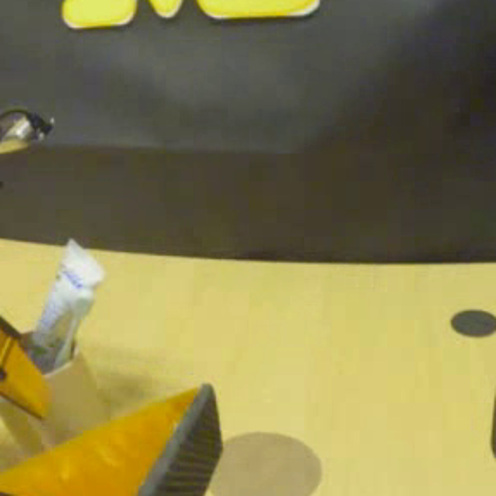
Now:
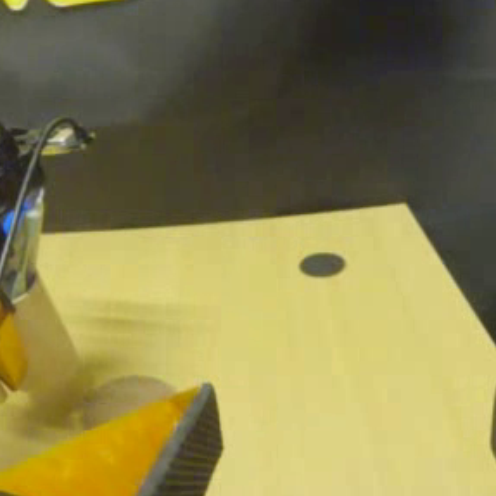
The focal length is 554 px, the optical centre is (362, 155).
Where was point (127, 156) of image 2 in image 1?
[278, 190]
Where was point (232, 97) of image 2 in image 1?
[400, 135]
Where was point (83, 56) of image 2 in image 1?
[239, 75]
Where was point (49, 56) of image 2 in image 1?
[200, 71]
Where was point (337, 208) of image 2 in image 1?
[489, 260]
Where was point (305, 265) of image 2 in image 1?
[455, 321]
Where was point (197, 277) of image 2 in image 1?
[345, 328]
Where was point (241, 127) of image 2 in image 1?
[405, 167]
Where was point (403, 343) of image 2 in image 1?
out of view
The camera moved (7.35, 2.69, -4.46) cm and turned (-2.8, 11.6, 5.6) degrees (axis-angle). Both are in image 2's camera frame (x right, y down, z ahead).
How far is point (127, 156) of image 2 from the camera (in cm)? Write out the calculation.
Match in image 1: (278, 190)
Lens distortion: too large to triangulate
Depth: about 68.1 cm
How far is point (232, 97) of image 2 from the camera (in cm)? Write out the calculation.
Match in image 1: (400, 135)
Lens distortion: too large to triangulate
Depth: about 67.9 cm
